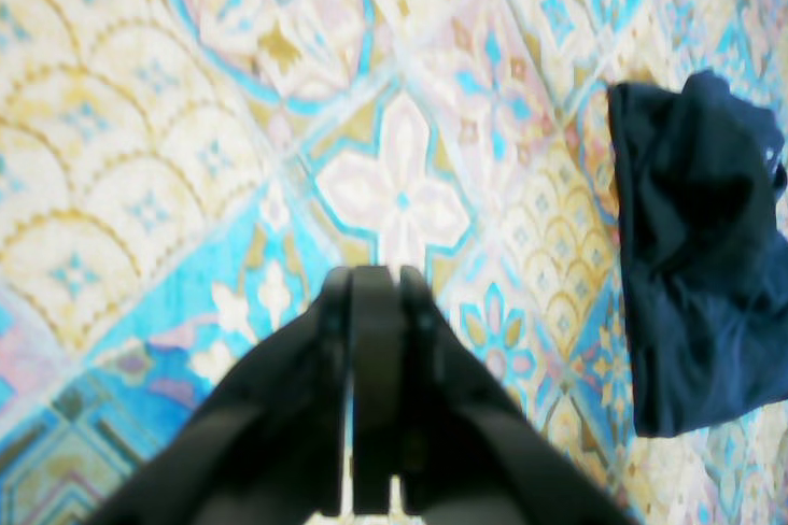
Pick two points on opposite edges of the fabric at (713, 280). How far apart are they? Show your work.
True size: about 24.1 cm
Edge pixels: (695, 74), (726, 420)
Apparent size = sqrt((726 - 695)^2 + (420 - 74)^2) = 347 px
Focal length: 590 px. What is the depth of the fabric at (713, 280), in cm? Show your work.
Distance from the camera = focal length * true size / apparent size = 590 * 24.1 / 347 = 41.0 cm
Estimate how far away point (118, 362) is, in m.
0.164
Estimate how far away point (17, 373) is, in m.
0.147
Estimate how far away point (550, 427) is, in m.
0.306
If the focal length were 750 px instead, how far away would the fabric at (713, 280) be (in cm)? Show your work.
Distance from the camera = focal length * true size / apparent size = 750 * 24.1 / 347 = 52.1 cm
